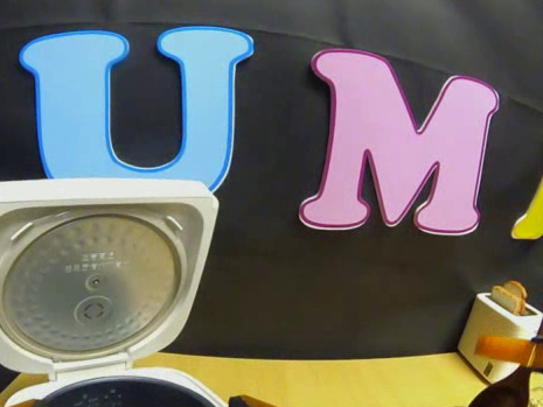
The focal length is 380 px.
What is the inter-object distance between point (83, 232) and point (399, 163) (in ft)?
1.538

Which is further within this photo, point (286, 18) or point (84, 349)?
point (286, 18)

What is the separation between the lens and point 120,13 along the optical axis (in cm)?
44.1

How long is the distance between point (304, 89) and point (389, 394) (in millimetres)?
618

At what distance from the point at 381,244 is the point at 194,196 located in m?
0.386

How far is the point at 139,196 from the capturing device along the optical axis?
1.012ft

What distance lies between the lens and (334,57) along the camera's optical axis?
50.5 cm

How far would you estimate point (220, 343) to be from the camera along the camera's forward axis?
0.663 metres

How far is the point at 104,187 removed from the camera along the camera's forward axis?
0.986 feet

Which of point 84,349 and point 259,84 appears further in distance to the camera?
point 259,84

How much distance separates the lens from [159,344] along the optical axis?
0.411 metres

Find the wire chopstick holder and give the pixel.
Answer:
(540, 406)

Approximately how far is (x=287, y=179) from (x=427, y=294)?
39.3cm

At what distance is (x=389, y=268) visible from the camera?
2.122ft

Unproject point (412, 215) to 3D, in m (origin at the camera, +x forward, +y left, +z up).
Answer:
(0.610, -0.244, -0.016)

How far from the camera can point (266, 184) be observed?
55.0cm

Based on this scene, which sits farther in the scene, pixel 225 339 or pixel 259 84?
pixel 225 339

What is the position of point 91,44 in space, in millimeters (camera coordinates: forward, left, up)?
(438, 225, 261)
